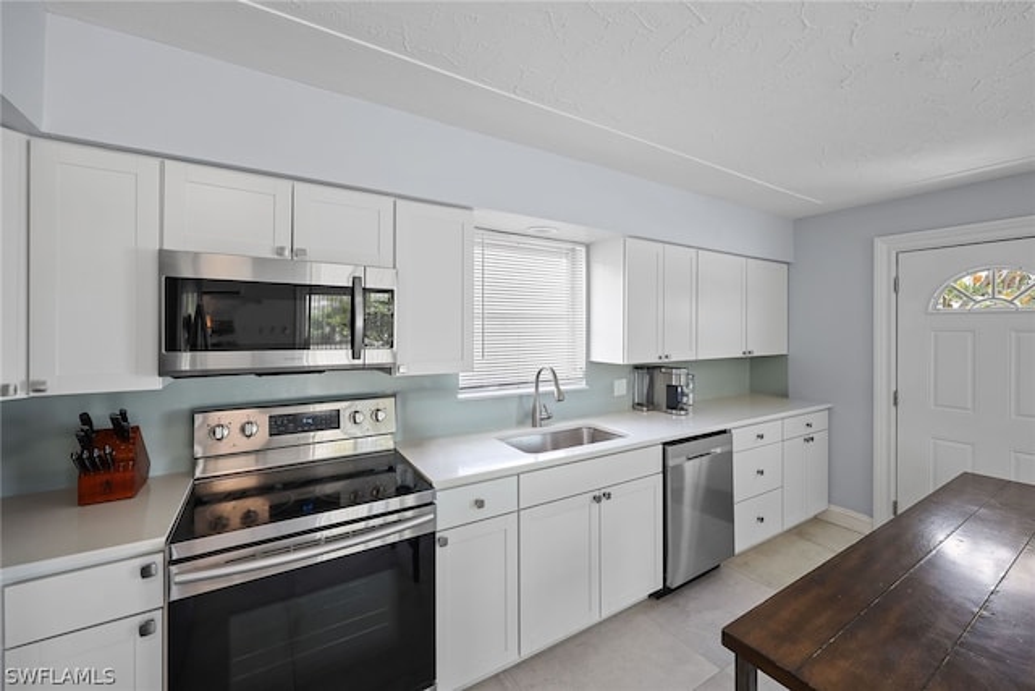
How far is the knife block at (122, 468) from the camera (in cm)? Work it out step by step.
Opposite edges: (111, 429), (111, 502)
Real size: about 25.3 cm
Apparent size = 502 - 429 = 73 px
Focal length: about 430 px
Depth = focal length * real size / apparent size = 430 * 25.3 / 73 = 149.0 cm
